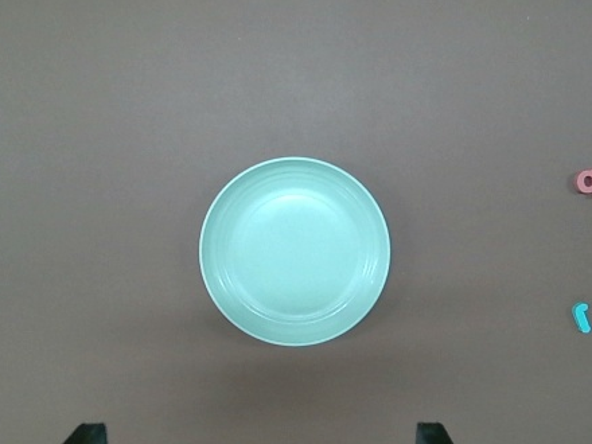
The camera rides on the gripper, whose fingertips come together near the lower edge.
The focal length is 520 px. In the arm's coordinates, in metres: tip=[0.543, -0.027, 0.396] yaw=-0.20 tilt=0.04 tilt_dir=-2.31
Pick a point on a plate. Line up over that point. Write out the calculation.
Plate: at (293, 241)
Where the gripper would land: (294, 250)
Error right in the image: about -0.001 m
Error up in the image: about 0.010 m
Image right, in the arm's axes = (cos(yaw), sin(yaw)) = (cos(-0.20), sin(-0.20)) = (0.980, -0.199)
Image up, in the arm's axes = (-sin(yaw), cos(yaw)) = (0.199, 0.980)
Move = error right * image right + error up * image up = -0.001 * (0.980, -0.199) + 0.010 * (0.199, 0.980) = (0.001, 0.010) m
Goal = tip + move = (0.543, -0.027) + (0.001, 0.010) = (0.544, -0.017) m
Distance to move = sqrt(0.001^2 + 0.010^2) = 0.010 m
Lined up already (within 0.02 m)? 0.010 < 0.02, so yes
